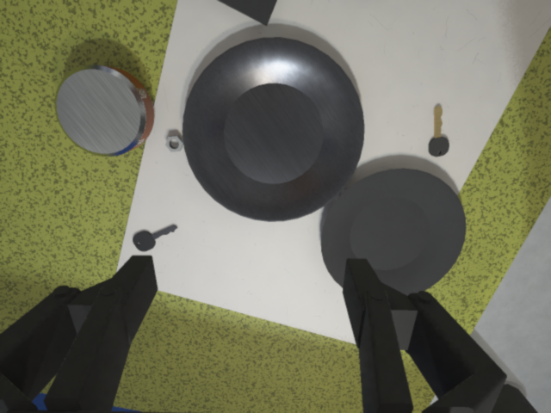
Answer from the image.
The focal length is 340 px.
[request] Work out which of the can at pixel (104, 110) and the key at pixel (150, 238) is closer to the camera.
[reply] It's the can.
[request] From where the camera is, is the nut at pixel (170, 146) the more distant one compared to the point at (545, 407)? Write 1 for yes and 0 for no.
[reply] 0
[request] Find the distance between the plate at pixel (273, 129) and the camera. Use inches.
[reply] That's 14.2 inches.
[request] What's the 3D distance the nut at pixel (170, 146) to the key at pixel (150, 238), in inches?
[reply] ~4.5 inches
[request] From the camera's point of view, is the point at (391, 4) more than 20 inches away? Write 1 for yes and 0 for no.
[reply] 0
[request] What's the camera depth reading for the point at (72, 38), in inches?
[reply] Around 13.1 inches.
[request] For the log: distance between the can at pixel (104, 110) and the plate at pixel (273, 129), in inches?
[reply] ~6.5 inches
